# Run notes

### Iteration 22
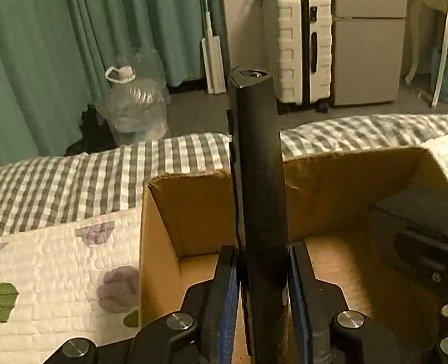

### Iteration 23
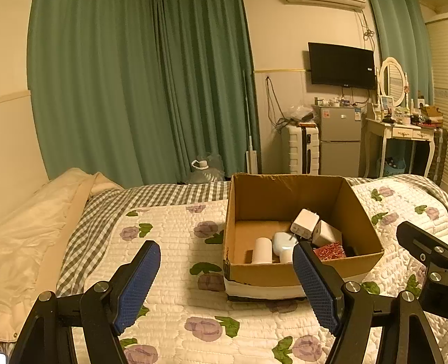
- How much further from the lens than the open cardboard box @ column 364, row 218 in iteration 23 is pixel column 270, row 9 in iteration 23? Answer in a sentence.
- The additional distance from the camera to pixel column 270, row 9 in iteration 23, beyond the open cardboard box @ column 364, row 218 in iteration 23, is 1.32 m.
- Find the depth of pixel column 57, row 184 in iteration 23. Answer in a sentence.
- The photo places pixel column 57, row 184 in iteration 23 at a depth of 0.59 m.
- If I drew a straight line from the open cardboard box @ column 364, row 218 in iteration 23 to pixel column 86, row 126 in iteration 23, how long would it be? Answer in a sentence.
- The estimated distance from pixel column 86, row 126 in iteration 23 to the open cardboard box @ column 364, row 218 in iteration 23 is 1.31 m.
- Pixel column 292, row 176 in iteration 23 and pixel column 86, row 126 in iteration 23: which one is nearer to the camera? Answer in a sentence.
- Between pixel column 292, row 176 in iteration 23 and pixel column 86, row 126 in iteration 23, the one that comes first in depth is pixel column 292, row 176 in iteration 23.
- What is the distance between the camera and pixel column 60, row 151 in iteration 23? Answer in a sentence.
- The camera sees pixel column 60, row 151 in iteration 23 at a depth of 0.85 m.
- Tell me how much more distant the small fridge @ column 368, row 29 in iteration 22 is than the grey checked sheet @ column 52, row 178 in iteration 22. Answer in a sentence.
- From the camera, the small fridge @ column 368, row 29 in iteration 22 is more distant than the grey checked sheet @ column 52, row 178 in iteration 22 by 1.04 m.
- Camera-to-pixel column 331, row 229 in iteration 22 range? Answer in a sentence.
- Pixel column 331, row 229 in iteration 22 appears at a camera distance of 0.30 m.
